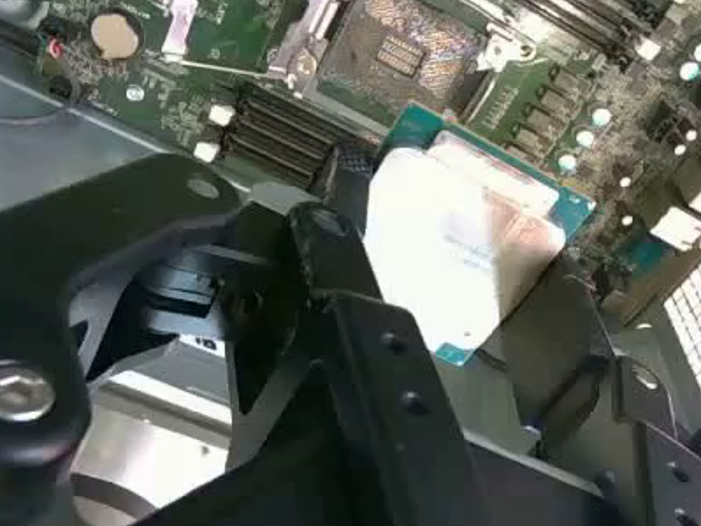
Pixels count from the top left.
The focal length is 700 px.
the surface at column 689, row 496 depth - 0.085 m
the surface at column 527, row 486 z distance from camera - 0.084 m
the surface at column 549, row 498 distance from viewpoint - 0.084 m
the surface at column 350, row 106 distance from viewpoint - 0.321 m
